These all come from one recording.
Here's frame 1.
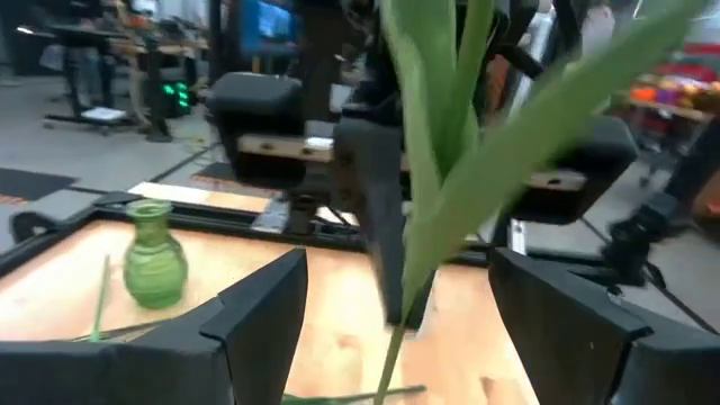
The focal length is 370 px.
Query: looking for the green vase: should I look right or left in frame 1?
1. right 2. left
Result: 2
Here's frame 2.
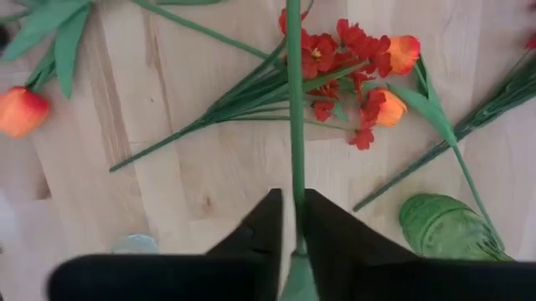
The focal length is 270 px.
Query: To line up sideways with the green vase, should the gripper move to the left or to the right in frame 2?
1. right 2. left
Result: 1
